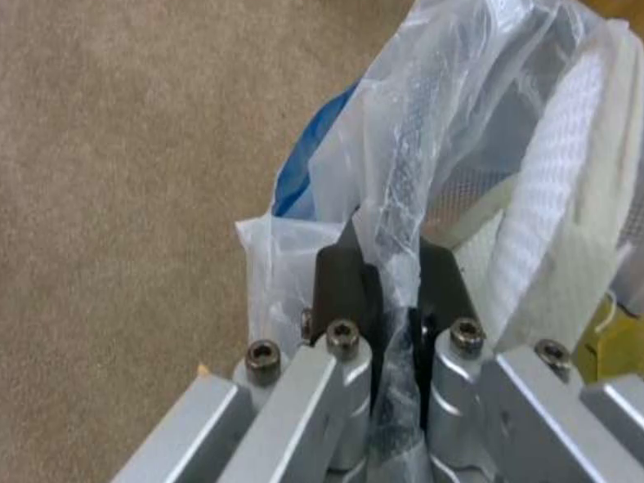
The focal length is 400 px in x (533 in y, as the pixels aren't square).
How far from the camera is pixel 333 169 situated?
144 mm

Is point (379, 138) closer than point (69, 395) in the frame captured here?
Yes

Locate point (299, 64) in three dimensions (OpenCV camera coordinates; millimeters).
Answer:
(-35, -213, 640)

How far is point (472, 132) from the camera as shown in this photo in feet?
0.500

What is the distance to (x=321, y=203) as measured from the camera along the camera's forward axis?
0.500 ft

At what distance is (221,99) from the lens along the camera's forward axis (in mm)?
560

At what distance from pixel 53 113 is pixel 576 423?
54.7cm

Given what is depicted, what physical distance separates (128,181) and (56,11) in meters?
0.189

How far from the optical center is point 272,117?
588 millimetres

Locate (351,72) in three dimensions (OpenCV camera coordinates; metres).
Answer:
(0.051, -0.217, 0.681)

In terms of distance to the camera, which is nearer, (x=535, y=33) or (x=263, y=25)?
(x=535, y=33)

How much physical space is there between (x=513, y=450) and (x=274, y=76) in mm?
588

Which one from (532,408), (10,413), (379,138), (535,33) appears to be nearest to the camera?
(532,408)

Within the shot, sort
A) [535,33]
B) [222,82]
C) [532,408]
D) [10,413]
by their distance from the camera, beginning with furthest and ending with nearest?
[222,82] > [10,413] > [535,33] > [532,408]

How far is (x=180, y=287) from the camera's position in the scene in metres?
0.466

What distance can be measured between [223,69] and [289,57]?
0.112 meters

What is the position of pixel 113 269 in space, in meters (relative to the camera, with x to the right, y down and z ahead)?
(-0.226, 0.023, 0.443)

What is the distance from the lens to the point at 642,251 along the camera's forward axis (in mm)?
196

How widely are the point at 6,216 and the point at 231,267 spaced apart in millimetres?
229

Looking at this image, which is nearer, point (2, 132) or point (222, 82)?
point (2, 132)

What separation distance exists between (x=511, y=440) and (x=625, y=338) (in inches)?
7.20

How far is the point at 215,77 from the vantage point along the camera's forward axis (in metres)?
0.566

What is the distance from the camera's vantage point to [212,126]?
0.542m
